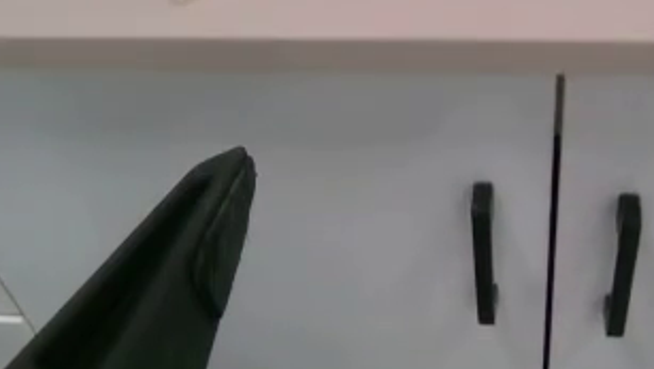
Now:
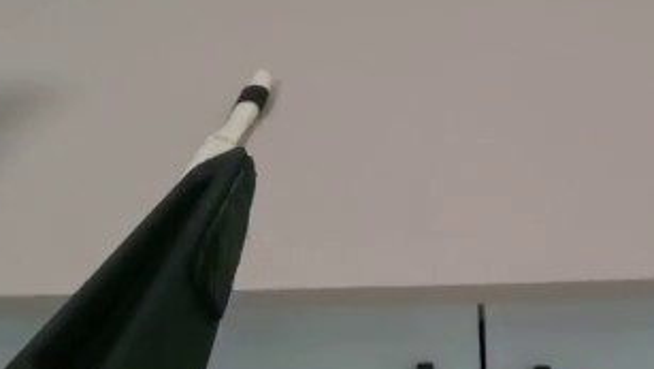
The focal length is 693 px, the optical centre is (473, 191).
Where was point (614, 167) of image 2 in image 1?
out of view
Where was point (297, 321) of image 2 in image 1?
[332, 96]
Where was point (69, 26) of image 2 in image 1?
out of view
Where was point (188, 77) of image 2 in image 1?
out of view
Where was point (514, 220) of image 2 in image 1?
out of view
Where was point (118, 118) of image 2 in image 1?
out of view
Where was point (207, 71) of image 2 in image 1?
out of view
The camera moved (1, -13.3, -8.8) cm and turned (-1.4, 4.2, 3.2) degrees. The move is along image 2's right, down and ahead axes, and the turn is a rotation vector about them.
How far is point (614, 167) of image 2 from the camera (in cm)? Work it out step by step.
In image 1: out of view, so can't triangulate
Depth ≈ 47.9 cm
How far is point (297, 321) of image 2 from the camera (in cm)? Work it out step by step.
In image 1: (332, 96)
Lens distortion: small
Without the rotation = (332, 96) rotated by (1.4, -4.2, -3.2) degrees = (272, 86)
Shift in y = 86 − 321 = -235 px
Pixels from centre = 86 − 191 = -105 px
Depth = (focal length × move down − pixels from centre × move ahead) ÷ shift = (693 × (-13.3) − (-105) × (-8.8)) ÷ (-235) = (-9216.9 − 924) ÷ (-235) = -10140.9 ÷ (-235) = 43.2 cm
